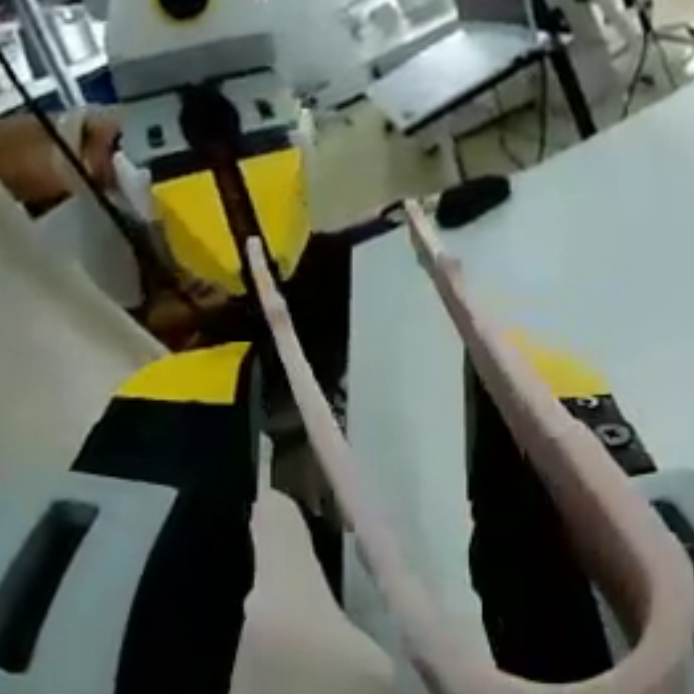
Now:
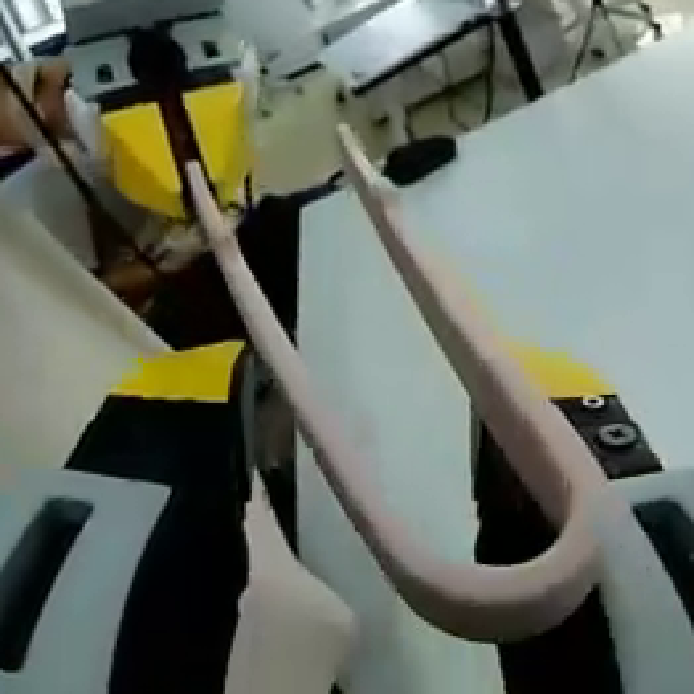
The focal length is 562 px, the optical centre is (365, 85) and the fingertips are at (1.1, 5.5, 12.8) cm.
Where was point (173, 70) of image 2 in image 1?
[226, 131]
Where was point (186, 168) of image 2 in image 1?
[246, 245]
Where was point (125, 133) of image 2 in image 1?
[179, 205]
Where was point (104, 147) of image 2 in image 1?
[155, 214]
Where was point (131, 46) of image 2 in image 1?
[182, 105]
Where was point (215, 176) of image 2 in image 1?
[276, 251]
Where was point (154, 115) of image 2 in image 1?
[209, 184]
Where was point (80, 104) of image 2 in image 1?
[131, 169]
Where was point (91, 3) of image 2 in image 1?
[140, 58]
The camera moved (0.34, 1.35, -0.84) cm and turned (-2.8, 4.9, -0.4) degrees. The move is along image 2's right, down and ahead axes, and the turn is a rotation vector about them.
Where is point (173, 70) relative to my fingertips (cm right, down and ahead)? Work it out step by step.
Same point in image 1: (226, 131)
Lens distortion: small
Corrected for the turn = (226, 131) rotated by (2.8, -4.9, 0.4) degrees = (174, 103)
Shift in y = 103 − 70 = 33 px
Pixels from centre = 103 − 85 = 18 px
Depth = (focal length × move down − pixels from centre × move ahead) / shift = (562 × 1.35 − 18 × (-0.84)) / 33 = (758.7 − (-15.12)) / 33 = 773.82 / 33 = 23.4 cm
Right of the camera ≈ -8.4 cm
Down from the camera ≈ -0.7 cm
From the fingertips = (right, down, depth) − fingertips = (-8.4, -0.7, 23.4) − (1.1, 5.5, 12.8) = (-9.5, -6.2, 10.6) cm
Would closing now pinch that exact spot? no
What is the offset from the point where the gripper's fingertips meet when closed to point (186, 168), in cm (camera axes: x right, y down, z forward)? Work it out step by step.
Same point in image 1: (246, 245)
Lens distortion: too large to triangulate
Estimated depth ≈ 15.2 cm
Right of the camera ≈ -5.0 cm
Down from the camera ≈ 2.3 cm
From the fingertips = (right, down, depth) − fingertips = (-5.0, 2.3, 15.2) − (1.1, 5.5, 12.8) = (-6.1, -3.2, 2.4) cm
Would closing now pinch that exact spot? no
